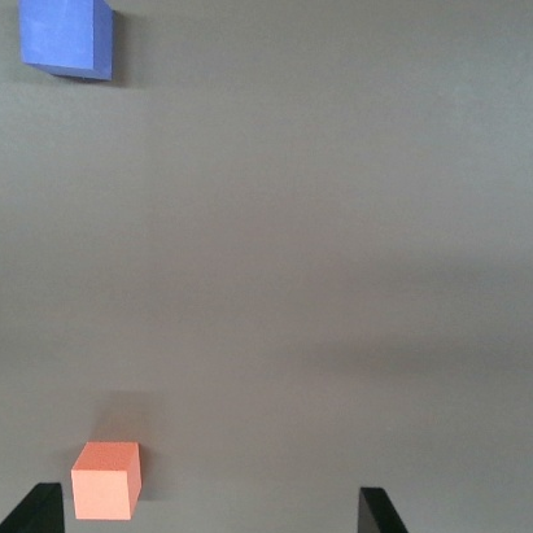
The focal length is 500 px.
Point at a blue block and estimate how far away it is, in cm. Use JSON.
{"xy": [65, 33], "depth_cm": 40.6}
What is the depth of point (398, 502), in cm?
61.8
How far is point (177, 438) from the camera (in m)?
0.588
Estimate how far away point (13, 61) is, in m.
0.466
